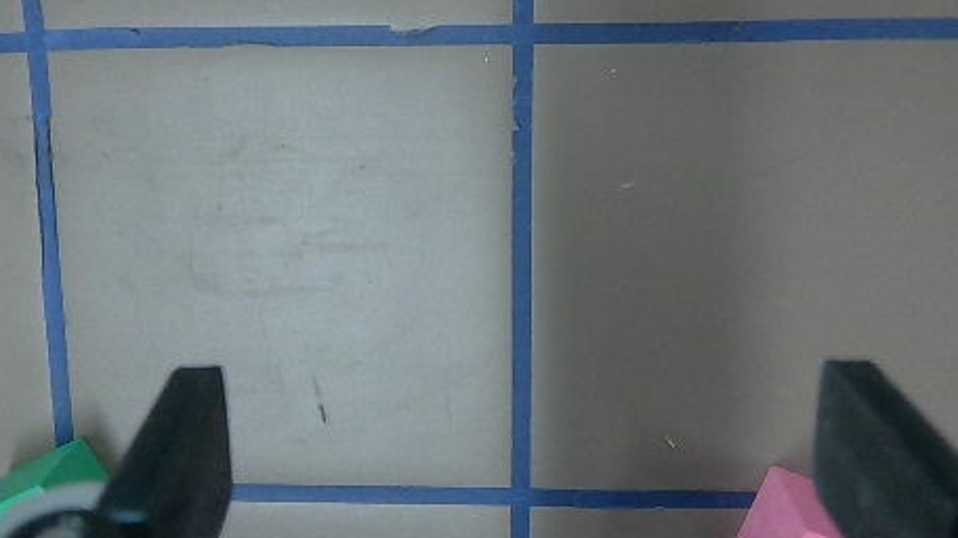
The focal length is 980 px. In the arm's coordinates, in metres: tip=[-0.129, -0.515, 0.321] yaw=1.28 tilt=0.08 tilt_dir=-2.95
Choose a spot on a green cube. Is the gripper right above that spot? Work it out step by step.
Green cube: at (34, 486)
Where the gripper would land: (513, 134)
Offset right in the picture ≈ -0.235 m
Offset up in the picture ≈ -0.165 m
Picture right, in the arm's axes = (cos(yaw), sin(yaw)) = (cos(1.28), sin(1.28)) = (0.287, 0.958)
Picture up, in the arm's axes = (-sin(yaw), cos(yaw)) = (-0.958, 0.287)
Move = offset right × picture right + offset up × picture up = -0.235 × (0.287, 0.958) + (-0.165) × (-0.958, 0.287) = (0.091, -0.272) m
New position = tip + move = (-0.129, -0.515) + (0.091, -0.272) = (-0.038, -0.787) m
Length of the move = √(0.091² + (-0.272)²) = 0.287 m
Lined up (within 0.02 m)? 0.287 ≥ 0.02, so no
